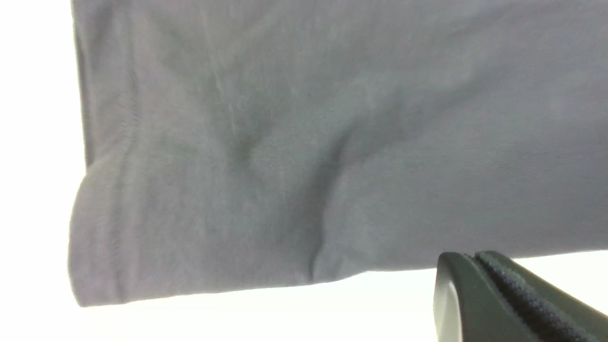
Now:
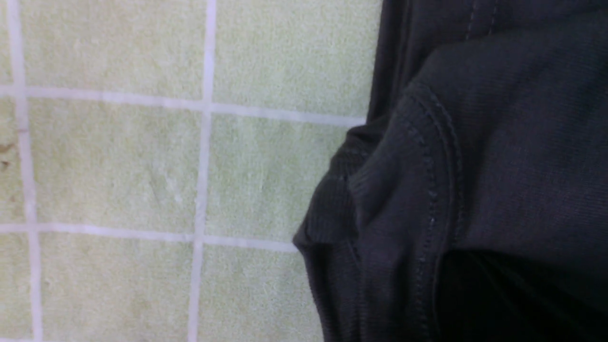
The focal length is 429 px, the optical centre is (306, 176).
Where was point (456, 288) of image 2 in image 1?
on the gripper
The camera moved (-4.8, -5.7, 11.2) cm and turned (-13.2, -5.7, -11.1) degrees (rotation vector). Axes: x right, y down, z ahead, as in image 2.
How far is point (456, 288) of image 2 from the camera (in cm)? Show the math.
Match in image 1: it moves with the camera, so can't triangulate
Depth ≈ 9.7 cm
